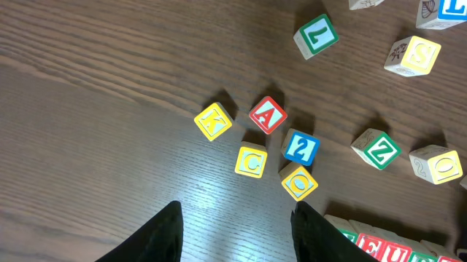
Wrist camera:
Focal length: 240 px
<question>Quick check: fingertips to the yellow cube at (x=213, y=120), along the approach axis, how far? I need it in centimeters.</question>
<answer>15.6 centimeters</answer>
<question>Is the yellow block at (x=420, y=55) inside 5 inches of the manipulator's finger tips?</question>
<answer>no</answer>
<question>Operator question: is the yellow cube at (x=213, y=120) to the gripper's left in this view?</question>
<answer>yes</answer>
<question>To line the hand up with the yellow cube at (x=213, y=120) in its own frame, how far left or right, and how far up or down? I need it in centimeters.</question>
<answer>2.2 centimeters left and 2.7 centimeters down</answer>
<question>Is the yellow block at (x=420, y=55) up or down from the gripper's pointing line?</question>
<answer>up</answer>
